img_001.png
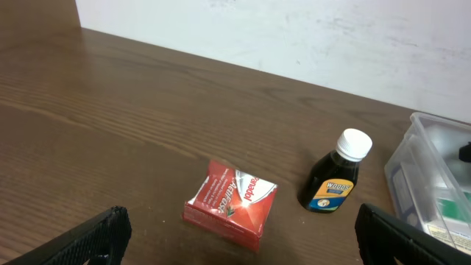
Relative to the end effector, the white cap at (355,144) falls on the right.
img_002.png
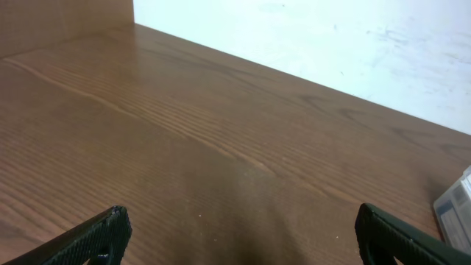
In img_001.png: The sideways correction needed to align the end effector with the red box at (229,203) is 0.7 cm left.
